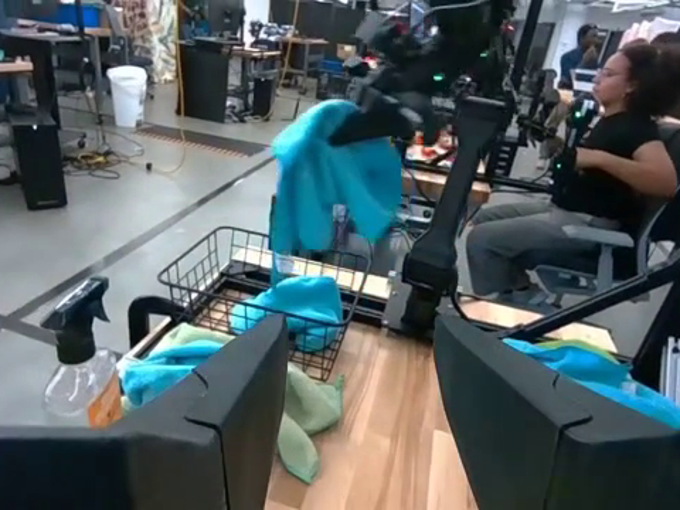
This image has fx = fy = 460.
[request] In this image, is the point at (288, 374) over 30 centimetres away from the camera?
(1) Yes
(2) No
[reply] 1
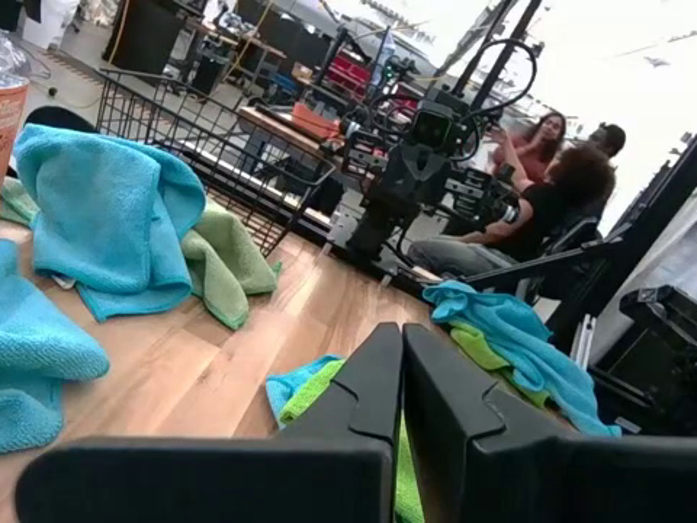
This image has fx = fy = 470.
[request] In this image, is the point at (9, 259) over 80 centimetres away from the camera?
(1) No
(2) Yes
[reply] 1
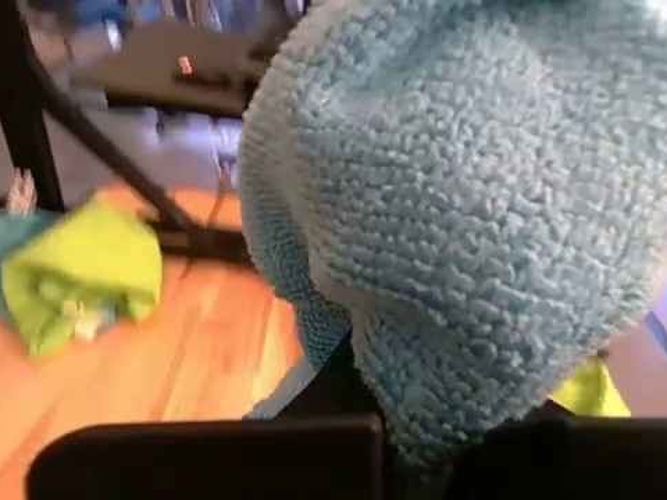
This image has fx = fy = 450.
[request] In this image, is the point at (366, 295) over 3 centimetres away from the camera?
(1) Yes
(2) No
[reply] 1
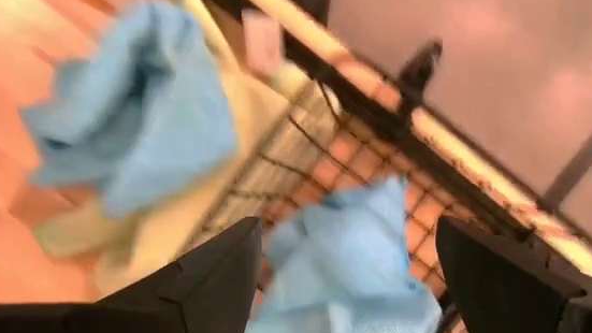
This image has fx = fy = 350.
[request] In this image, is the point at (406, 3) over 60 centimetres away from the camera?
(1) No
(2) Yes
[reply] 2
